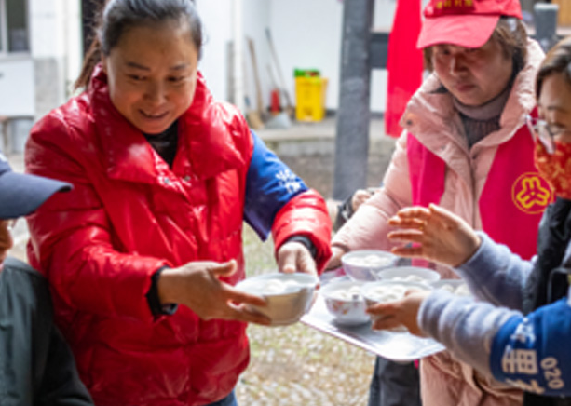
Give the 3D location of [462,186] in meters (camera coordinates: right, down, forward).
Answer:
(0.50, -0.05, 2.50)

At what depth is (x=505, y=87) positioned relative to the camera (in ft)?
8.23

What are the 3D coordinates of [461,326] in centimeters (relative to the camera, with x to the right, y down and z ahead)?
(33, 23, 167)

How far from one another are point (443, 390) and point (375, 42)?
19.5 ft

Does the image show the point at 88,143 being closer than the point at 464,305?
No

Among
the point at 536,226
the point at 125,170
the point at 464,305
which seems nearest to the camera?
the point at 464,305

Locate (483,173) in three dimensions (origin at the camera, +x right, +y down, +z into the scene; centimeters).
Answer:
(55, -8, 247)

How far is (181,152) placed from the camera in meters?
2.13

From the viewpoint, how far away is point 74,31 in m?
10.0

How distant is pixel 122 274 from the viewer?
6.24 feet

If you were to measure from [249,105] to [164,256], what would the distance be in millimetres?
13207

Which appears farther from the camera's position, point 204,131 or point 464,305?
point 204,131

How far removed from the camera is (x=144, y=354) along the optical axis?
207 centimetres

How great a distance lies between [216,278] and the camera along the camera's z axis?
1.89 m

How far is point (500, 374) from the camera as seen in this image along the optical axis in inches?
63.7

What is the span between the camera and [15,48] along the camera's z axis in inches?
509

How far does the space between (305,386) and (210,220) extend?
314 cm

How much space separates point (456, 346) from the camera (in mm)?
1680

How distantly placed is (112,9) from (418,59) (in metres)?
4.11

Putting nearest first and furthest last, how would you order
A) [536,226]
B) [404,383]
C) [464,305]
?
1. [464,305]
2. [536,226]
3. [404,383]

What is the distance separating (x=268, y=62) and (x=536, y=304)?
14639 mm

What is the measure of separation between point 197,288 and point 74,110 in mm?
547

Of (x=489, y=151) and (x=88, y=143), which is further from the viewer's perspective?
(x=489, y=151)
